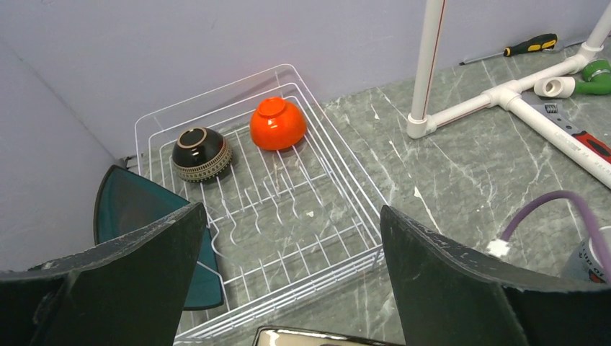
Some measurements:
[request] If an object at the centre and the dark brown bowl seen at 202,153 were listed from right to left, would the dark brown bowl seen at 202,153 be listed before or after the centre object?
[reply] after
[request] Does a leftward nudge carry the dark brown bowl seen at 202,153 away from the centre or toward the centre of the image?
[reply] away from the centre
